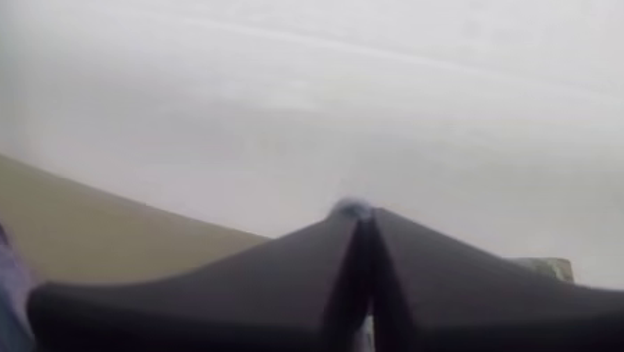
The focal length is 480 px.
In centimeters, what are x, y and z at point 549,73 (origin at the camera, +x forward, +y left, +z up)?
(53.6, -29.7, 12.3)

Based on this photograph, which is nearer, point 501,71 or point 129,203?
point 501,71

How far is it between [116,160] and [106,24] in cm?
23.0

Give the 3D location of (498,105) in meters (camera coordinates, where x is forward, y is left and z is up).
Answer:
(0.574, -0.238, 0.087)

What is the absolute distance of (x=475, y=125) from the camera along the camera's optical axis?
23.39 inches

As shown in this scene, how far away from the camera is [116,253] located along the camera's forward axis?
546 millimetres

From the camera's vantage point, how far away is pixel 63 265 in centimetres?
51.2

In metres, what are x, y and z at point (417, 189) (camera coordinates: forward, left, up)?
(0.660, -0.147, -0.021)

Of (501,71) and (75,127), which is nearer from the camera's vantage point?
(501,71)

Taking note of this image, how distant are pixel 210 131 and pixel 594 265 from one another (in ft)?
2.092

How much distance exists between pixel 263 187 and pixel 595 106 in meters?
0.484

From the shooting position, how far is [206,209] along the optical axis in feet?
2.489

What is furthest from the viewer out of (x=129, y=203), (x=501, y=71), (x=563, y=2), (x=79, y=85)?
(x=79, y=85)

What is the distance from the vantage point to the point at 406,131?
0.619 metres

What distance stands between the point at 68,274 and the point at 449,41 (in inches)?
21.10

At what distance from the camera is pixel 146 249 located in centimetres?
56.1

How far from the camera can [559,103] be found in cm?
55.4

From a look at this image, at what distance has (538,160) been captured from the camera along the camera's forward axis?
0.601m

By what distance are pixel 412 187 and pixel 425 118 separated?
0.106m

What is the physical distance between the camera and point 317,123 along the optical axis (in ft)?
2.099

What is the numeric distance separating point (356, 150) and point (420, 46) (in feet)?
0.554

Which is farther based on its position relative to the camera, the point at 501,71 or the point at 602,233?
the point at 602,233

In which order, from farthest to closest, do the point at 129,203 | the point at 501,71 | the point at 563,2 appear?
1. the point at 129,203
2. the point at 501,71
3. the point at 563,2
